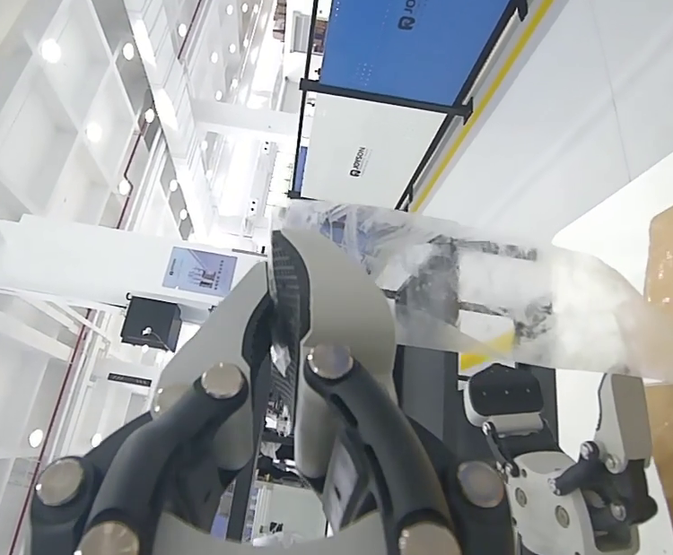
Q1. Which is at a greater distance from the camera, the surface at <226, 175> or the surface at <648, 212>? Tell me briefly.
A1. That would be the surface at <226, 175>.

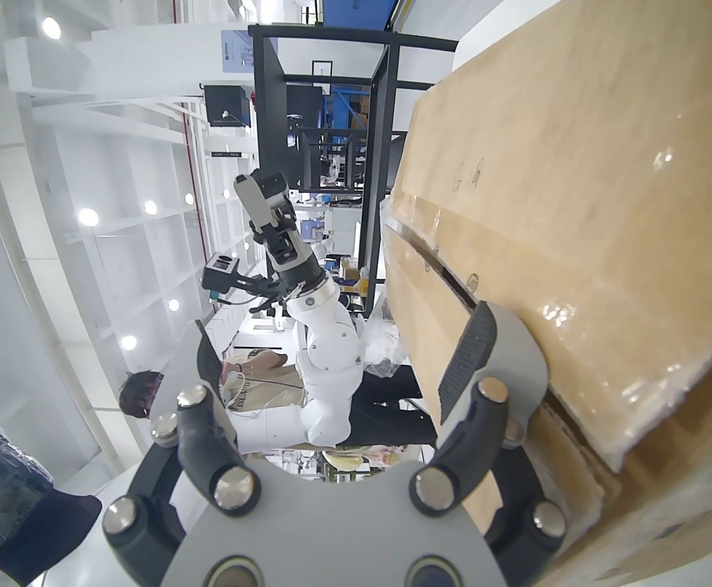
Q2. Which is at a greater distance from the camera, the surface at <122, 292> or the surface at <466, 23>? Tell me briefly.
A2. That would be the surface at <122, 292>.

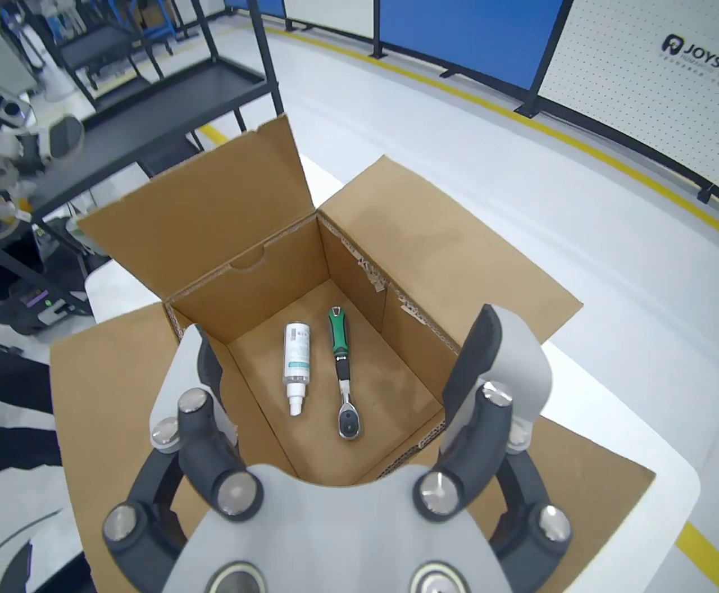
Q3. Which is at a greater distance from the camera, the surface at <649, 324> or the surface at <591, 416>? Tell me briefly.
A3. That would be the surface at <649, 324>.

